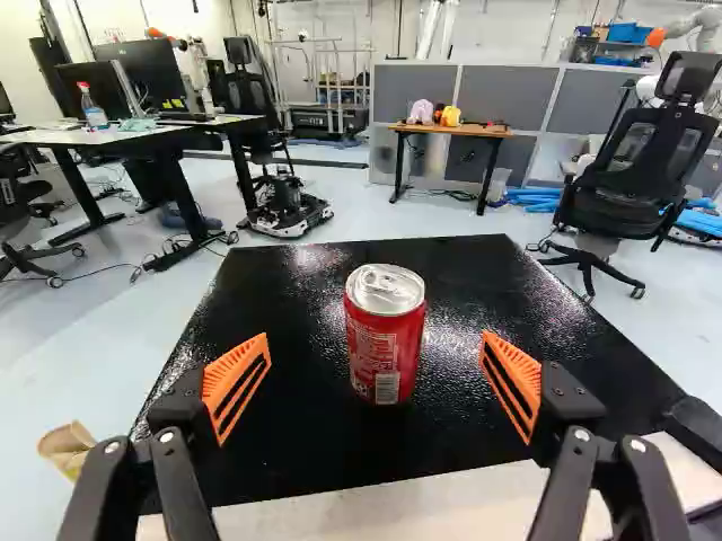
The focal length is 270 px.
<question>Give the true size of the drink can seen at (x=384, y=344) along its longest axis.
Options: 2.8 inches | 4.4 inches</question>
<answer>4.4 inches</answer>
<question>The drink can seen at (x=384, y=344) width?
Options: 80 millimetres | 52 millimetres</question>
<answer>52 millimetres</answer>
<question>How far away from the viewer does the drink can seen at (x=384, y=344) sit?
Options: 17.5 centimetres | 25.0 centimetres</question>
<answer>17.5 centimetres</answer>
